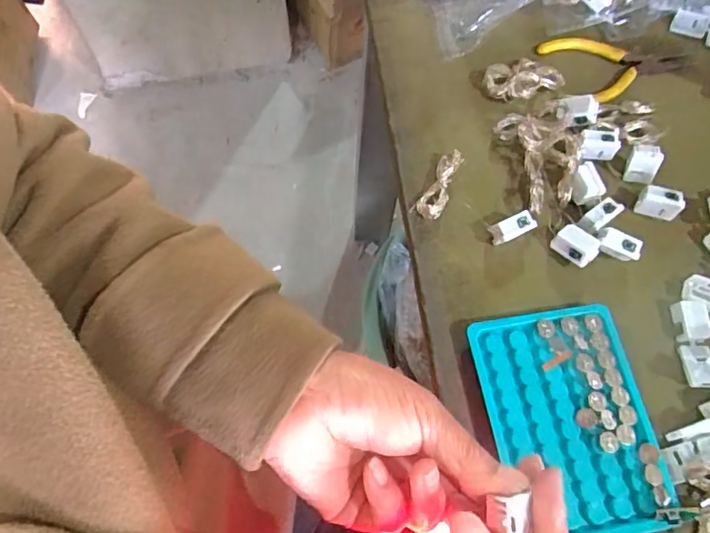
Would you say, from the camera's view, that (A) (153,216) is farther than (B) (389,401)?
Yes

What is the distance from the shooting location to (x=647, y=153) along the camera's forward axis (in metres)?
0.36

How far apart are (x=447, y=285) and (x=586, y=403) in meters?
0.11

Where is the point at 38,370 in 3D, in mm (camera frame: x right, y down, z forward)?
(-103, 34, 170)

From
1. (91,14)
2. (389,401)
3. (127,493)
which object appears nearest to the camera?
(127,493)

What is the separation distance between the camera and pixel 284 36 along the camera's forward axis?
1.16m

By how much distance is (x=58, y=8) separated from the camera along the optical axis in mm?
1232

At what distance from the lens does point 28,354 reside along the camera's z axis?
0.17 m

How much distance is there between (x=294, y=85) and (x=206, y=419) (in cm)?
117.4

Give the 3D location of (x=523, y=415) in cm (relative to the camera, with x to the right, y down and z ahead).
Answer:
(10.0, 8.9, 31.2)

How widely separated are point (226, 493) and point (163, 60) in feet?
3.54

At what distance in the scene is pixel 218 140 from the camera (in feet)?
3.89

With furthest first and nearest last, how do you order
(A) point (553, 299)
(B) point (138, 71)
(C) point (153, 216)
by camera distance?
(B) point (138, 71)
(A) point (553, 299)
(C) point (153, 216)

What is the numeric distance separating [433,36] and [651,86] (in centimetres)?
17.5

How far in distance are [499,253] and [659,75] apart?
20.8 centimetres

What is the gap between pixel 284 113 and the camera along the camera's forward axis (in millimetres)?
1175

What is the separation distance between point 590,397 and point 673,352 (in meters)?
0.07

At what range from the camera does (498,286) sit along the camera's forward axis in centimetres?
35.0

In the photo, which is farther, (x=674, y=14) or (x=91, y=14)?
(x=91, y=14)

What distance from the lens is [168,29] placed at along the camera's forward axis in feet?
3.54

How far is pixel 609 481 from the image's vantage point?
0.30m

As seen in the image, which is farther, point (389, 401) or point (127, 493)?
point (389, 401)

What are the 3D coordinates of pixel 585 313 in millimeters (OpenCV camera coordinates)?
(147, 30, 334)
